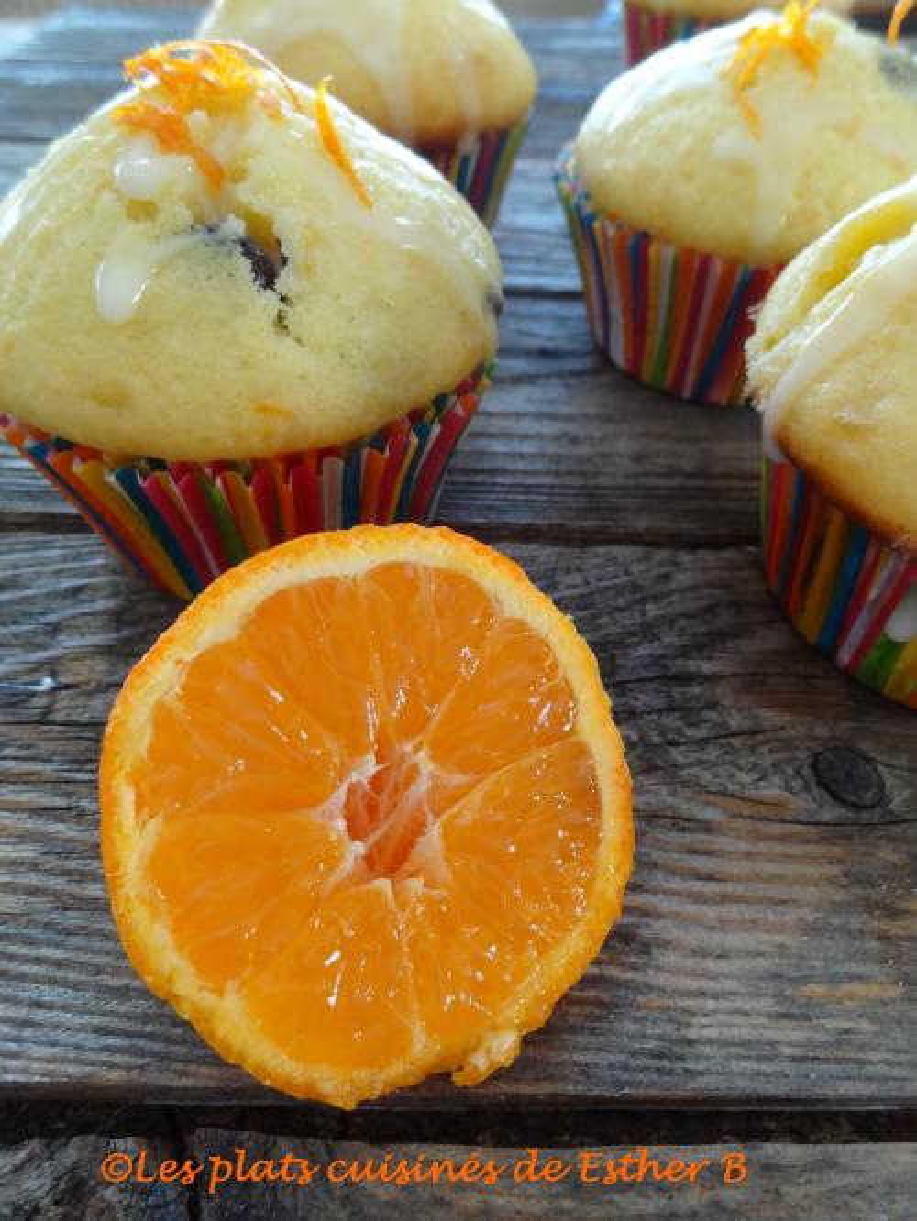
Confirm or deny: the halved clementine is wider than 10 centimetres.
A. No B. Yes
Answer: A.
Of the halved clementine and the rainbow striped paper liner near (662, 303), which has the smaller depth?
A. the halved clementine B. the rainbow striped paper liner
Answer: A.
